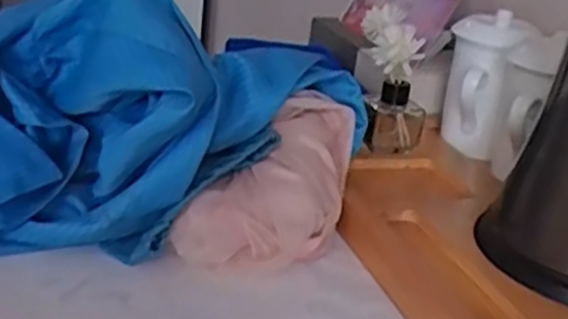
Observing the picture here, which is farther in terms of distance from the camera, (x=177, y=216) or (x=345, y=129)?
(x=345, y=129)

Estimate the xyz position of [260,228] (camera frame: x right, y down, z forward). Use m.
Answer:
(-0.015, 0.044, 0.474)

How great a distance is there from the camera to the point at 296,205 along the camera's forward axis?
48.9cm

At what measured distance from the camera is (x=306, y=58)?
0.553m

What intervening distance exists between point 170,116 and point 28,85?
0.133 m

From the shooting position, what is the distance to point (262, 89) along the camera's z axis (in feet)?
1.764

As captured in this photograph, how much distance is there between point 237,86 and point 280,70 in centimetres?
3.8

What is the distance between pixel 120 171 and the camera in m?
0.461

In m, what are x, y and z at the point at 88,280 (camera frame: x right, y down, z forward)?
(-0.121, 0.074, 0.456)

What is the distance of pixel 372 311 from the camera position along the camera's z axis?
45.7cm

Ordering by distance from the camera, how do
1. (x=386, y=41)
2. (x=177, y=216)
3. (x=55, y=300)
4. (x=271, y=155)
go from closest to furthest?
(x=55, y=300) < (x=177, y=216) < (x=271, y=155) < (x=386, y=41)

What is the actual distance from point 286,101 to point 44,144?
17.2cm

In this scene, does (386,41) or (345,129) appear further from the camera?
(386,41)

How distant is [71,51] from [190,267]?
17.3cm

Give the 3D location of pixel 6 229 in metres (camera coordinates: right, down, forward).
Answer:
(-0.174, 0.044, 0.463)

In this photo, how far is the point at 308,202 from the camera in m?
0.492

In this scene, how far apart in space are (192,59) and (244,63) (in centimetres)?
7.7

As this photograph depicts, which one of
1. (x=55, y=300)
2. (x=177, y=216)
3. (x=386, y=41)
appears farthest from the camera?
(x=386, y=41)

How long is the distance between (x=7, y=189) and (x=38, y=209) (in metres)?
0.023

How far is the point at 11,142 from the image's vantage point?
482 millimetres

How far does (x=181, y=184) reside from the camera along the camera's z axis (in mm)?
468

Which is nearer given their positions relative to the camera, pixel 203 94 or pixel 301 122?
pixel 203 94

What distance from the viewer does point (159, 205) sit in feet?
1.539
